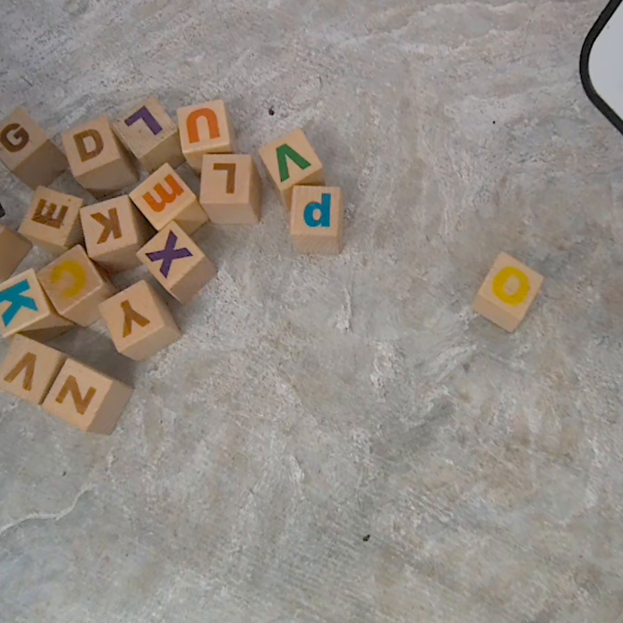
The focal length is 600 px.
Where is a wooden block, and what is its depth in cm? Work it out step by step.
Pixel: (508, 292)
Edge pixels: (491, 320), (523, 265)
Span in pixels = √((523 − 491)² + (320 − 265)²) = 64 px
True span ≈ 3.5 cm
Distance = focal length × true span / span in pixels = 600 × 3.5 / 64 = 32.8 cm
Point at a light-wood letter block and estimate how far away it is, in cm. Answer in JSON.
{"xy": [84, 396], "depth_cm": 33.4}
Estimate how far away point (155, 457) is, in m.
0.36
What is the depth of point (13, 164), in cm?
36.3
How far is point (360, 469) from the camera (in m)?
0.35
